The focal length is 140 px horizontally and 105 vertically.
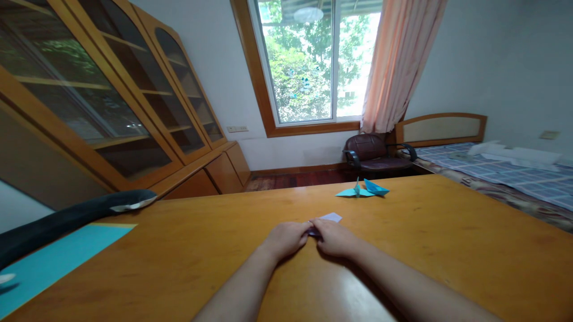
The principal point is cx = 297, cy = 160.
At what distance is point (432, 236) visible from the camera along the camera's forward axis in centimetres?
36.7

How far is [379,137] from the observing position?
1.72 metres

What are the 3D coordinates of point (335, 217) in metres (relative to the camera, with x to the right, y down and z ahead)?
(0.121, 0.242, 0.447)

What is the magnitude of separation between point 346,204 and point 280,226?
10.39 inches

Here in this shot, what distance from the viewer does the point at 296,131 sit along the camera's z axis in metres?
1.76

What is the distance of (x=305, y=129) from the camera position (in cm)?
176.2

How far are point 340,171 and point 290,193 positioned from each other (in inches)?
58.03

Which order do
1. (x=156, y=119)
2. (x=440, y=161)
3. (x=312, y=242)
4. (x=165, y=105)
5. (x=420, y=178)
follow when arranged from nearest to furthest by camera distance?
1. (x=312, y=242)
2. (x=420, y=178)
3. (x=156, y=119)
4. (x=440, y=161)
5. (x=165, y=105)

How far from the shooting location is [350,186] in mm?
594

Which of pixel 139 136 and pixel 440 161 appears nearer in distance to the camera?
pixel 139 136

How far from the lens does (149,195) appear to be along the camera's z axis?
590 millimetres

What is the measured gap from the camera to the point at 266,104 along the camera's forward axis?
149.9cm

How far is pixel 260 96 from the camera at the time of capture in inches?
58.00

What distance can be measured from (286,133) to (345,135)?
2.465 ft

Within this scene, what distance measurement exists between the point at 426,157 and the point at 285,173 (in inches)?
63.50

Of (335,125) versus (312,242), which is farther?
(335,125)

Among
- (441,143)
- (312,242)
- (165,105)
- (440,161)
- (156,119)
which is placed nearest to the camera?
(312,242)

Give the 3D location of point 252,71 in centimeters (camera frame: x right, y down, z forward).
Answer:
(-43.5, -112.9, 133.4)

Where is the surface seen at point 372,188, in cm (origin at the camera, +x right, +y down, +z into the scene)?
(29.3, 14.4, 55.1)

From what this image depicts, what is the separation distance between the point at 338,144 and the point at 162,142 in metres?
1.69

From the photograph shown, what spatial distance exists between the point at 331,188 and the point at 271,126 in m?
1.33

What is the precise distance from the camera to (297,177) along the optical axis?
1907 millimetres

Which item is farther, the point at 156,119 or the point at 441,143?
the point at 441,143
